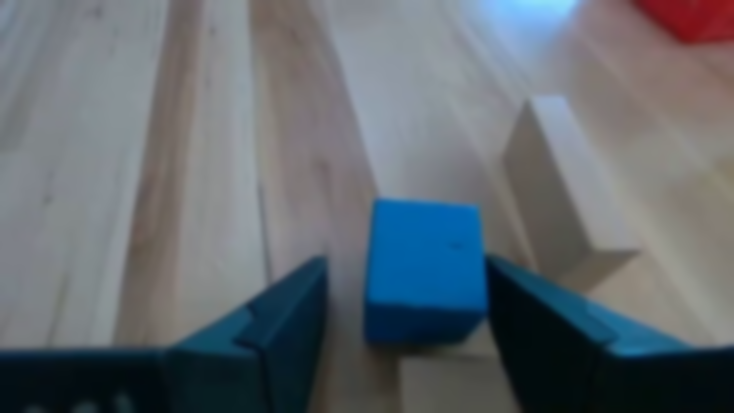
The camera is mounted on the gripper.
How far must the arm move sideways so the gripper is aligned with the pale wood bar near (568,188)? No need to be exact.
Right: 5 centimetres

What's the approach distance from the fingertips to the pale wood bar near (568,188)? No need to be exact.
~1 centimetre

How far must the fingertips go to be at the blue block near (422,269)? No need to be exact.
~2 centimetres

